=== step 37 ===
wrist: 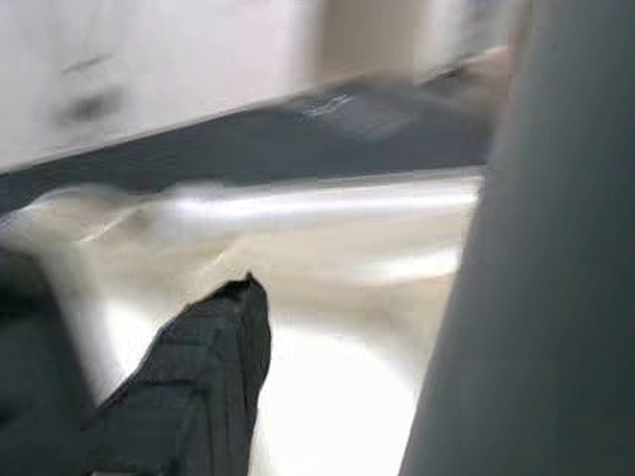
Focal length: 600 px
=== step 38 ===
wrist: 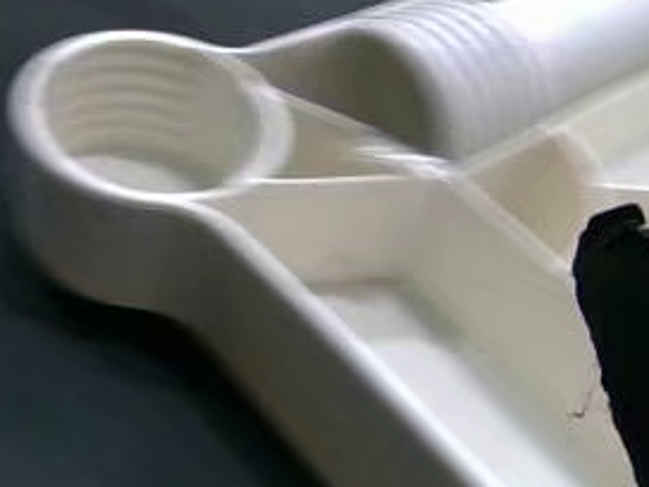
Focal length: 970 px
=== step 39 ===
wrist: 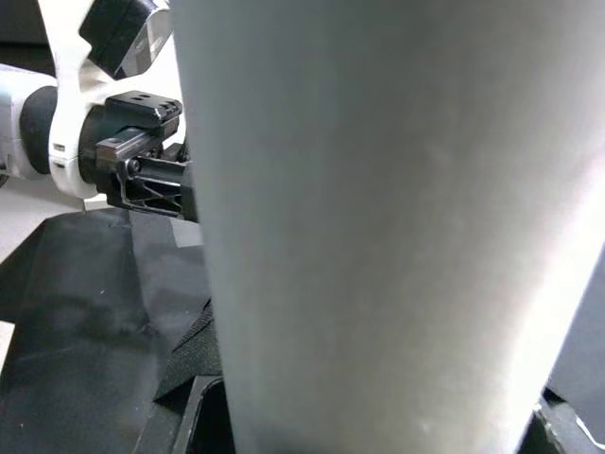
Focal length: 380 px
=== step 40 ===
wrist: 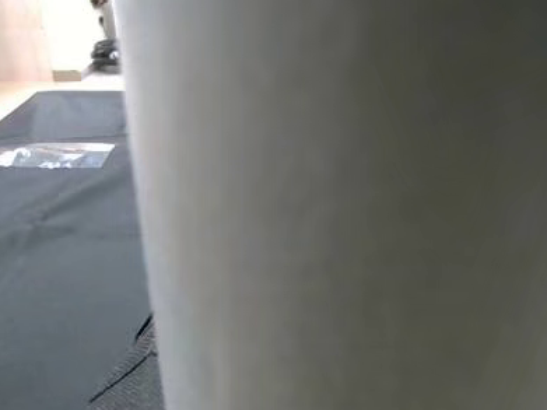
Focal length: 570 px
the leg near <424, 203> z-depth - 44 mm.
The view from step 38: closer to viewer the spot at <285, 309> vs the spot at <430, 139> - The spot at <285, 309>.
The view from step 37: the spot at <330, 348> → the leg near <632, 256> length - 285 mm.
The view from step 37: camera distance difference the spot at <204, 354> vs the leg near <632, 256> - 37 mm.
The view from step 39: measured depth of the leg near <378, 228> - 45 mm.
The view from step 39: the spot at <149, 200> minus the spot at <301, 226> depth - 152 mm.
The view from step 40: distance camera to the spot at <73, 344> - 303 mm.
